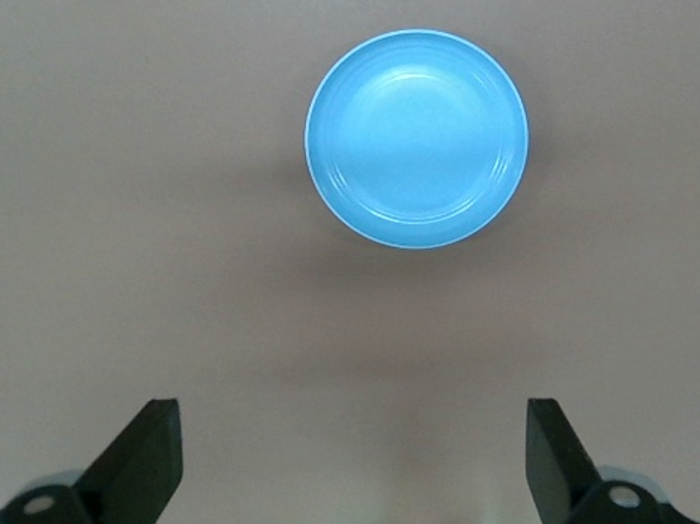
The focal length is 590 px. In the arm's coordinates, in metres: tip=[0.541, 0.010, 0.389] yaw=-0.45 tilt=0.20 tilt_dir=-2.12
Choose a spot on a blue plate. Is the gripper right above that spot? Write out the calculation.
Blue plate: at (415, 137)
Spot straight below the gripper: (389, 137)
Gap right in the image ≈ 0.025 m
Gap up in the image ≈ 0.000 m
Image right, in the arm's axes = (cos(yaw), sin(yaw)) = (cos(-0.45), sin(-0.45)) = (0.900, -0.435)
Image up, in the arm's axes = (-sin(yaw), cos(yaw)) = (0.435, 0.900)
Move = gap right · image right + gap up · image up = 0.025 · (0.900, -0.435) + 0.000 · (0.435, 0.900) = (0.023, -0.011) m
New position = tip + move = (0.541, 0.010) + (0.023, -0.011) = (0.564, -0.001) m
Distance to move = √(0.023² + (-0.011)²) = 0.025 m
Lined up (within 0.02 m)? 0.025 ≥ 0.02, so no
